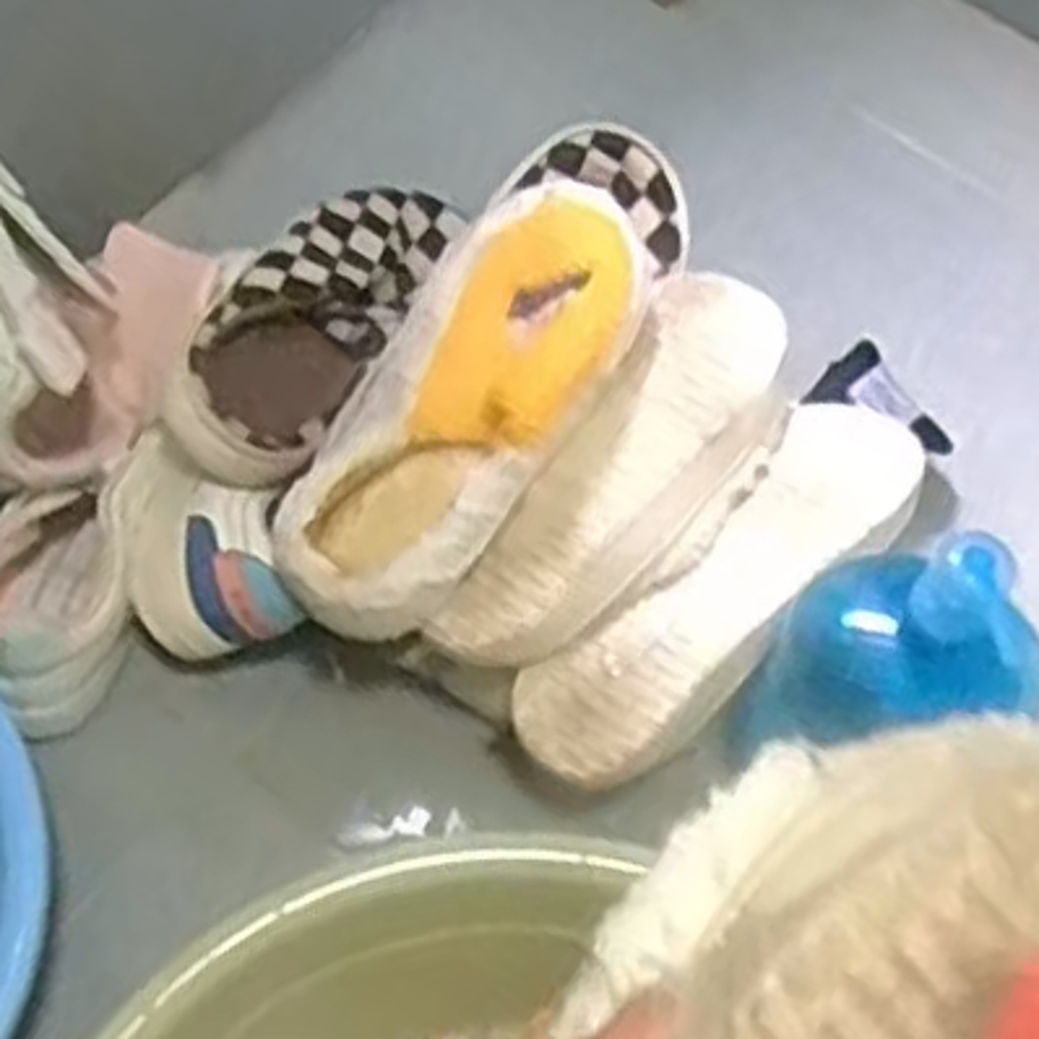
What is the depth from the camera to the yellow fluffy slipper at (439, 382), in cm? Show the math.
Opposite edges: (608, 193), (322, 625)
Actual size across the view ~ 24.4 cm
Size in pixels = sqrt((608 - 322)**2 + (625 - 193)**2) = 518 px
Focal length ~ 1600 px
Distance = focal length * actual size / size in pixels = 1600 * 24.4 / 518 = 75.4 cm
